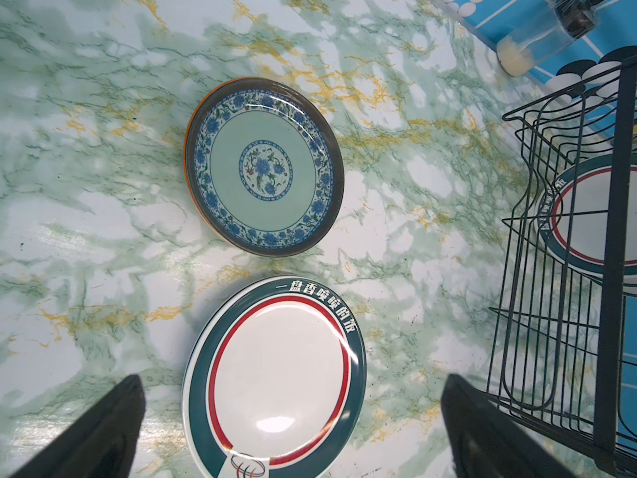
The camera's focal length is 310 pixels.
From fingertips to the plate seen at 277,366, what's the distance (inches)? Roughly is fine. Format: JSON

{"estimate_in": 9}

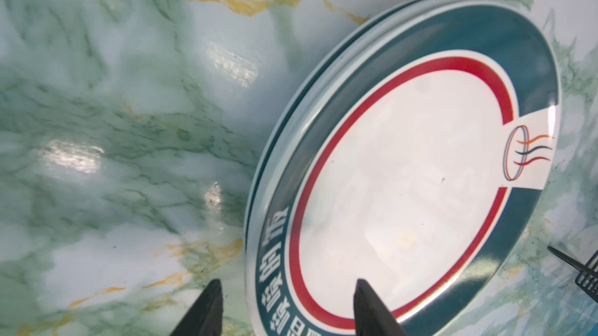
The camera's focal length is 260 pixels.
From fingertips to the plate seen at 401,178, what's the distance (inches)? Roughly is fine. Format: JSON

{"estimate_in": 3}

